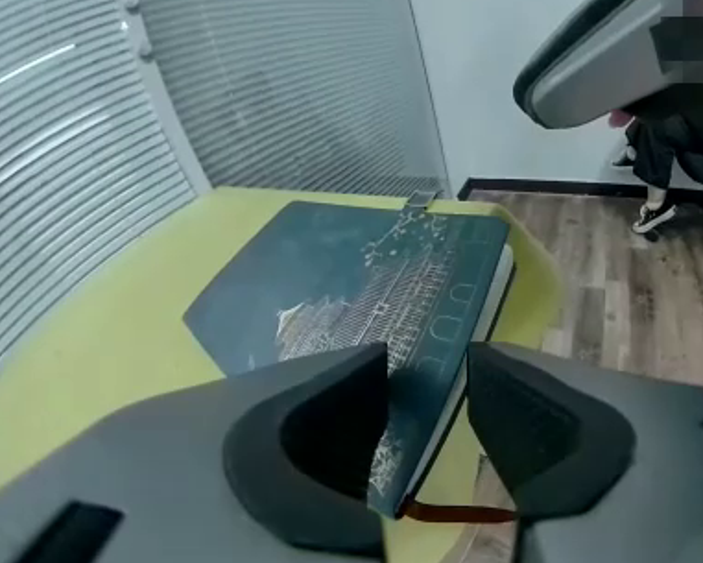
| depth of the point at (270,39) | 55.0 cm. |
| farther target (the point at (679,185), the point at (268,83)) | The point at (679,185). |
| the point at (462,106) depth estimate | 115.3 cm. |
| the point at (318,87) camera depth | 69.2 cm. |
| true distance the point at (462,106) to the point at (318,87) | 88.2 cm. |
